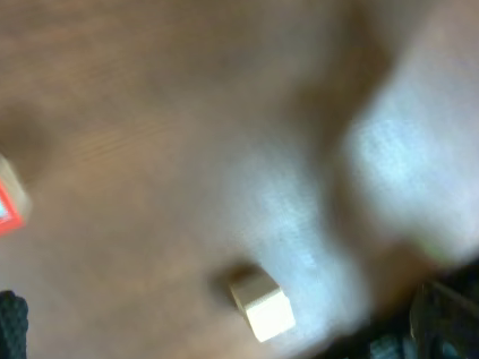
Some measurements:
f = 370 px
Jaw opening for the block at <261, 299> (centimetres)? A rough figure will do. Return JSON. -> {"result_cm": 3}
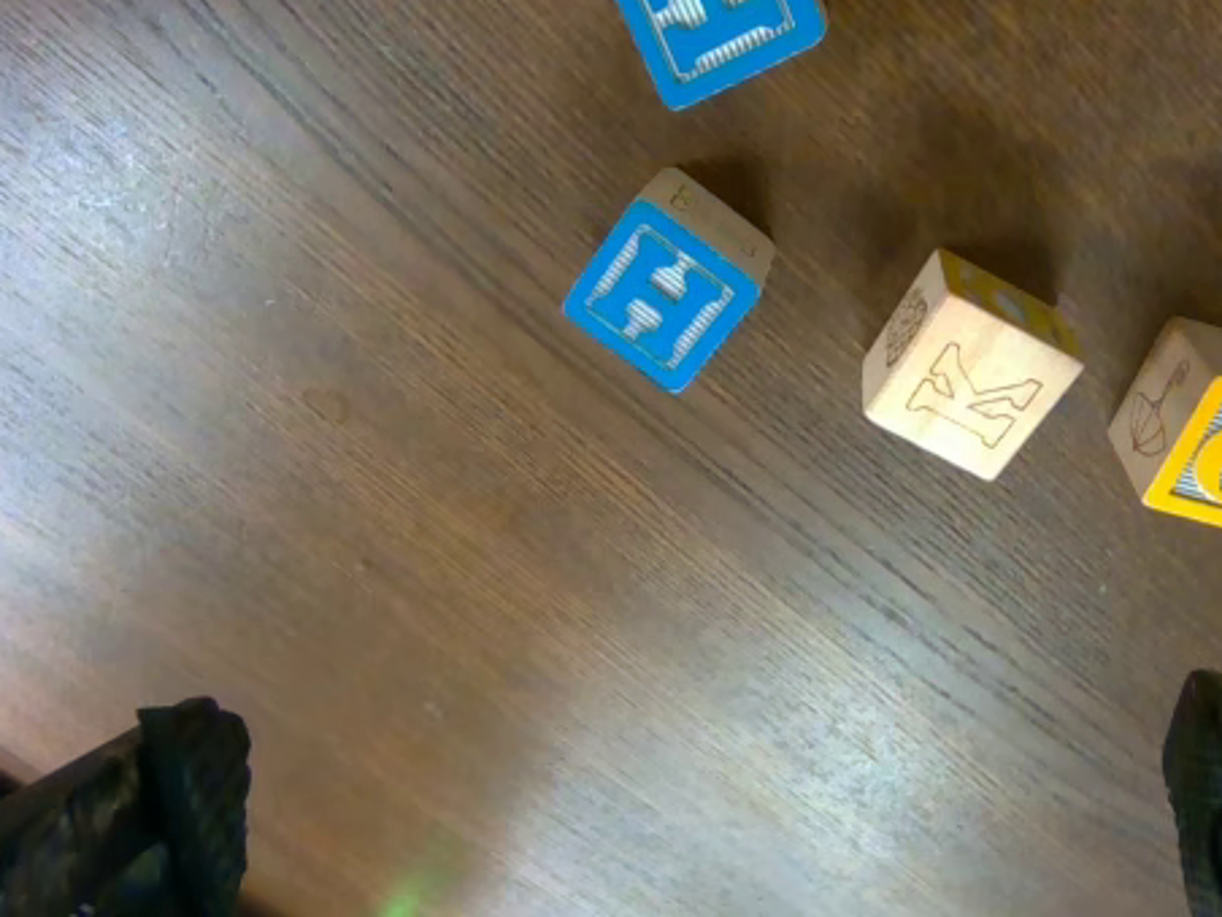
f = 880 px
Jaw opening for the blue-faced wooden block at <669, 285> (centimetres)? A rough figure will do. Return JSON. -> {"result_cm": 3}
